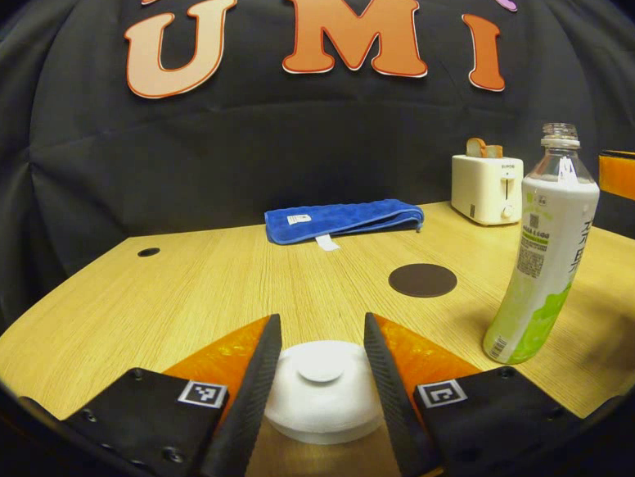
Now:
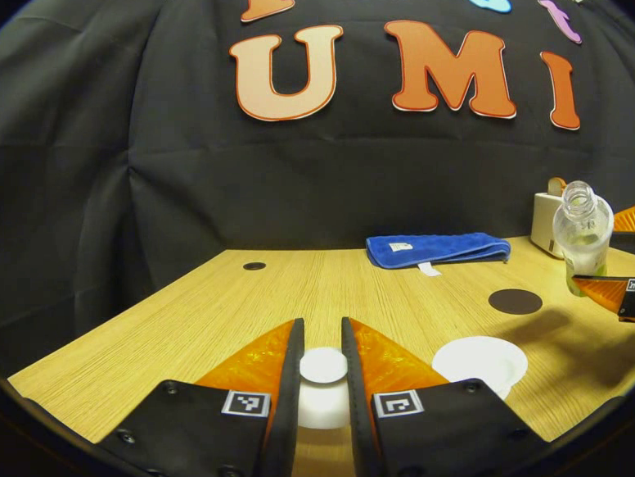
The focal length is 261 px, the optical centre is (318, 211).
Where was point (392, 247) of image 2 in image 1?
[289, 220]
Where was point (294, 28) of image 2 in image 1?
[190, 4]
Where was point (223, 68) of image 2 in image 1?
[118, 52]
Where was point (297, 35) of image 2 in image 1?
[190, 10]
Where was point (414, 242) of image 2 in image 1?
[315, 213]
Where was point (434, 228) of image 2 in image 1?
[340, 197]
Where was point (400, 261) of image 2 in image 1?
[296, 235]
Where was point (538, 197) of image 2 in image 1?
[455, 160]
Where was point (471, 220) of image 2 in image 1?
[383, 188]
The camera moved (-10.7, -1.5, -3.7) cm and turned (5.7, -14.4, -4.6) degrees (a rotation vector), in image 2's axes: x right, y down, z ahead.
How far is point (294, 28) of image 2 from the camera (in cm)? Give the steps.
In image 1: (190, 4)
Lens distortion: too large to triangulate
Estimated depth ~ 56.8 cm
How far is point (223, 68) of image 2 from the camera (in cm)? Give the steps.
In image 1: (118, 52)
Lens distortion: too large to triangulate
Estimated depth ~ 61.4 cm
